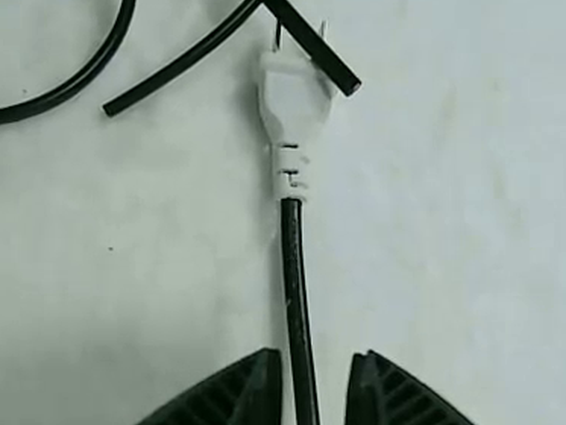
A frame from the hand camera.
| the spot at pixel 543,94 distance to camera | 21.2 cm |
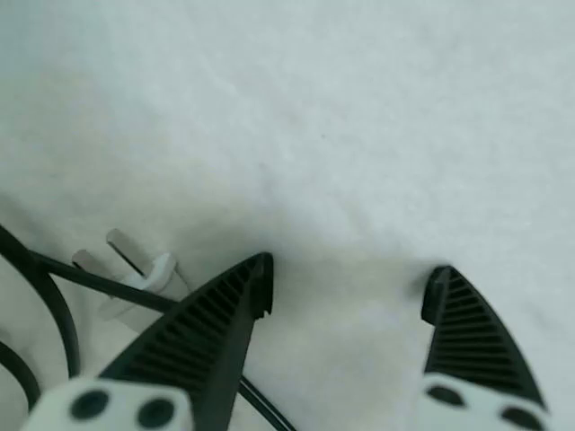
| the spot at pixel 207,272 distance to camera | 15.2 cm |
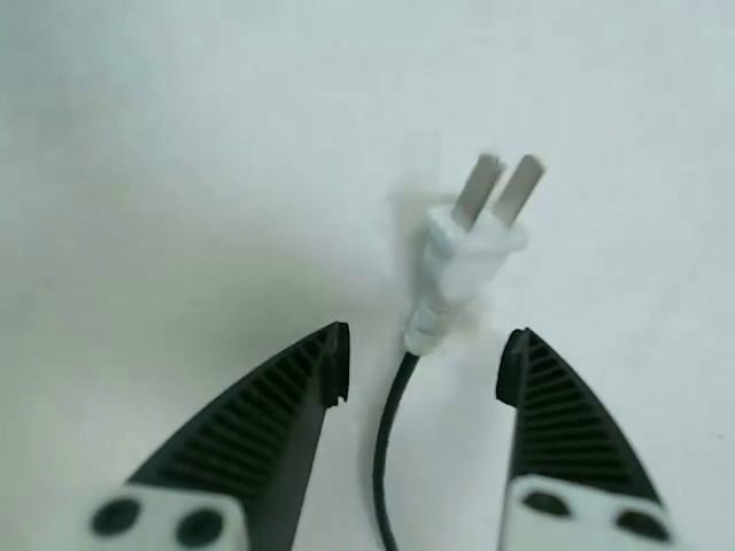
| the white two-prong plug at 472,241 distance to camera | 13.4 cm |
